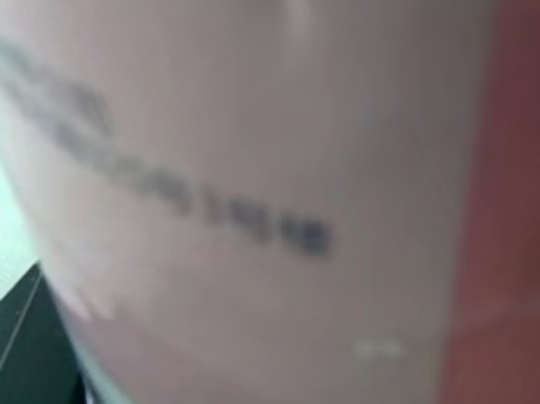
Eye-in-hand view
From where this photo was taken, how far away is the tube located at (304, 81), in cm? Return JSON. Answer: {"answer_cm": 4.5}
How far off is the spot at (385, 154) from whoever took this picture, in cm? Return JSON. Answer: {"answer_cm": 4.6}
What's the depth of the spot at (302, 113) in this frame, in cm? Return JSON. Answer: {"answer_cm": 4.6}
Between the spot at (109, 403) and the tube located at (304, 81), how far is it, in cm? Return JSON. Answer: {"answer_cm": 3.5}
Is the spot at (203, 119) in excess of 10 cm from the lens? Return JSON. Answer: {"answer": false}
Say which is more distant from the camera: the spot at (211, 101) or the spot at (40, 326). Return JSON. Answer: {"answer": "spot at (40, 326)"}
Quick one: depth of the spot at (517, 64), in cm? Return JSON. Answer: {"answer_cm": 4.2}
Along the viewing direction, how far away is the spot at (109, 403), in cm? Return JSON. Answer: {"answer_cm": 6.7}
